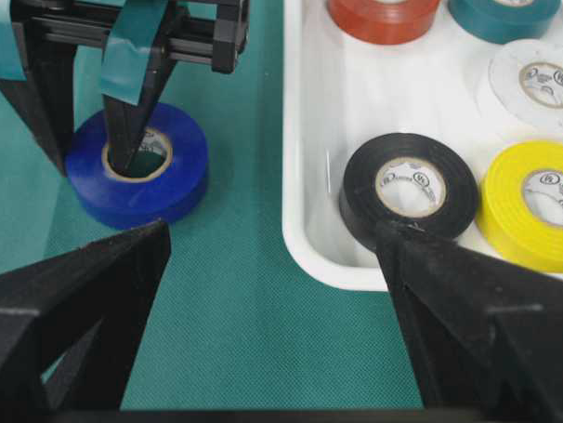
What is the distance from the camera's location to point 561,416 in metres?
0.078

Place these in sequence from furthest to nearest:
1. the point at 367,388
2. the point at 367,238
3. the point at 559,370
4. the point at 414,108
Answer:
1. the point at 414,108
2. the point at 367,238
3. the point at 367,388
4. the point at 559,370

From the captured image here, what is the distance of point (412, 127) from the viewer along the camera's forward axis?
14.13 inches

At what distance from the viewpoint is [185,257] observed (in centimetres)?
30.7

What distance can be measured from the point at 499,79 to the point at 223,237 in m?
0.188

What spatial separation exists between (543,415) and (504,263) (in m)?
0.038

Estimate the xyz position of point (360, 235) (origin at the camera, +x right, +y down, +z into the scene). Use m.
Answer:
(0.040, 0.012, 0.310)

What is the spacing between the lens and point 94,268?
0.111 meters

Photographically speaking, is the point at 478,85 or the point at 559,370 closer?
the point at 559,370

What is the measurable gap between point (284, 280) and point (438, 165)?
0.102 metres

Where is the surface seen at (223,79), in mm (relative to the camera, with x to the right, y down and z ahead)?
(-36, -81, 371)

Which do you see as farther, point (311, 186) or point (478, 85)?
point (478, 85)

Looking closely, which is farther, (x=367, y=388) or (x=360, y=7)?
(x=360, y=7)

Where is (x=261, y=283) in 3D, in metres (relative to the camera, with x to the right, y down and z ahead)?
(-0.010, 0.036, 0.302)

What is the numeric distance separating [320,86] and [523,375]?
305 mm

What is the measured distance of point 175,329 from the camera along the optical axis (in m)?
0.287

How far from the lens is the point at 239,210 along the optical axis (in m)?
0.323

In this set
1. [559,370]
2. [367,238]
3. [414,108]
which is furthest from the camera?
[414,108]

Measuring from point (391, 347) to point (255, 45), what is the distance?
0.689ft

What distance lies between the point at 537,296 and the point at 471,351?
0.53 inches

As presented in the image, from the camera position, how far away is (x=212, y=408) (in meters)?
0.269

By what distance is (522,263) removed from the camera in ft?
1.011

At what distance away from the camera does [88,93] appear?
0.359 m
